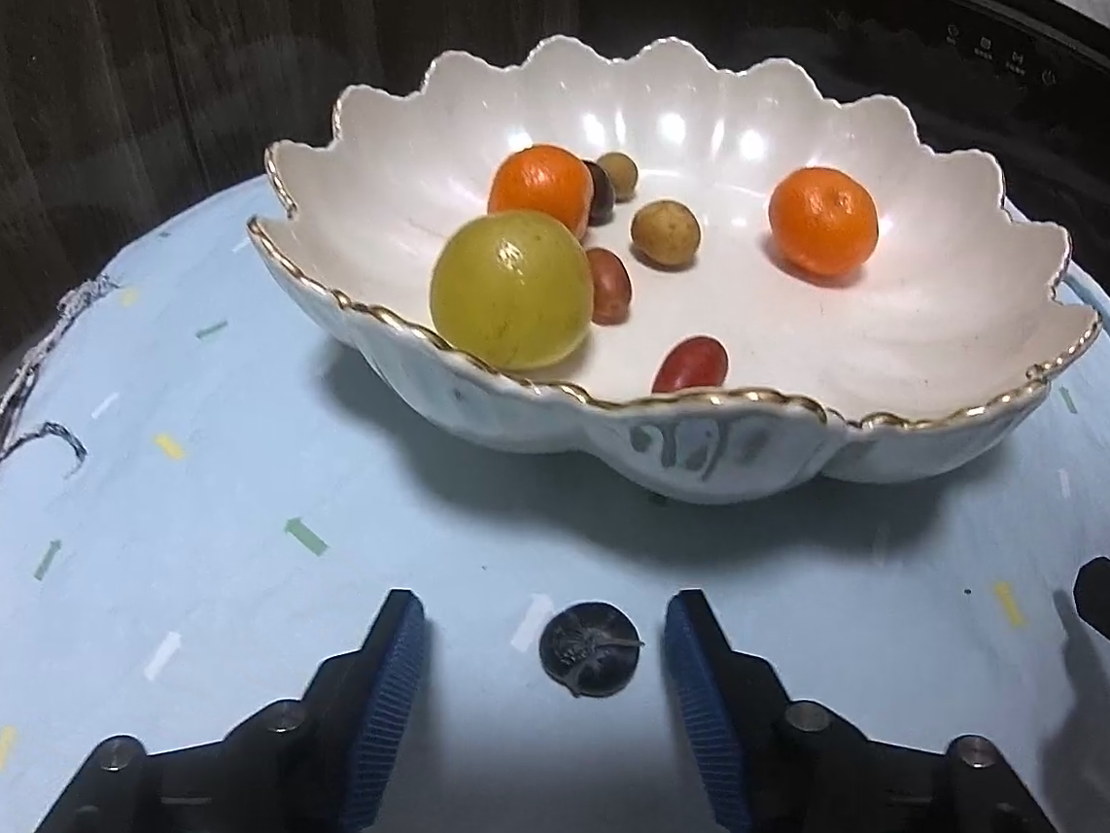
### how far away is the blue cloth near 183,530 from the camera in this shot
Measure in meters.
From the lens, the blue cloth near 183,530 is about 0.151 m away.

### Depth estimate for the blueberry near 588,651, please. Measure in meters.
Looking through the camera, the blueberry near 588,651 is about 0.122 m away.

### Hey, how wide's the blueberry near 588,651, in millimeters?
Width-wise, the blueberry near 588,651 comes in at 23 mm.

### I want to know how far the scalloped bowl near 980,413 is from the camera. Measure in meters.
Along the camera's viewing axis, the scalloped bowl near 980,413 is 0.089 m out.

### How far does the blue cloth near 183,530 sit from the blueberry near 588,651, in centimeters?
The vector from the blueberry near 588,651 to the blue cloth near 183,530 has a length of 12.0 cm.

